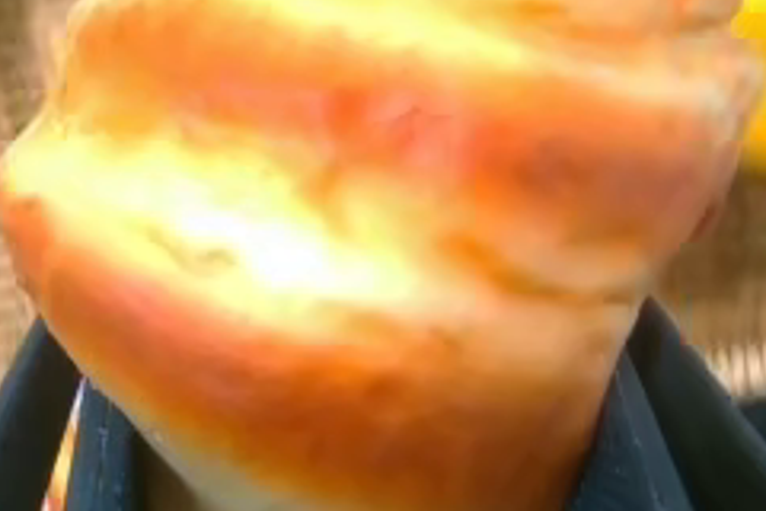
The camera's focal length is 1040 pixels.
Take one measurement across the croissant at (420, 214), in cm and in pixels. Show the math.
Actual size ≈ 5.5 cm
Endpoints: (65, 39), (629, 318)
Size in pixels = √((629 − 65)² + (318 − 39)²) = 629 px
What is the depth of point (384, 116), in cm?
7.8
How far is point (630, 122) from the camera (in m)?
0.080
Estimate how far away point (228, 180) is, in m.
0.083
